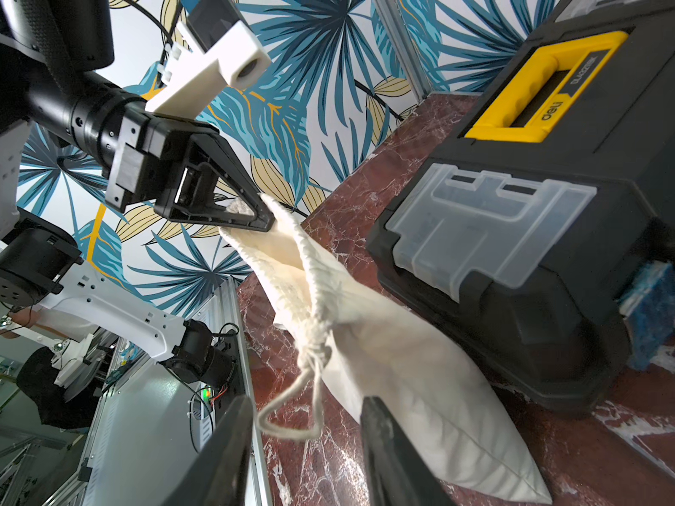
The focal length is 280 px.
Input: How far into the scene is the surface at 360,202, counting from the camera?
Output: Somewhere near 667 millimetres.
Input: Which is the closer of the two, the surface at 78,171 or the surface at 430,426?
Output: Looks like the surface at 430,426.
Input: What depth would a depth sensor at the camera report for the surface at 64,26?
Output: Roughly 156 millimetres from the viewpoint.
Input: Estimate depth: the surface at 225,259.
Output: Looks like 797 millimetres.
Input: Estimate how far from the lens the surface at 107,341 is.
Output: About 1130 millimetres from the camera.
Input: In this picture, how far from the camera is the surface at 171,97?
Output: It's 183 millimetres away.
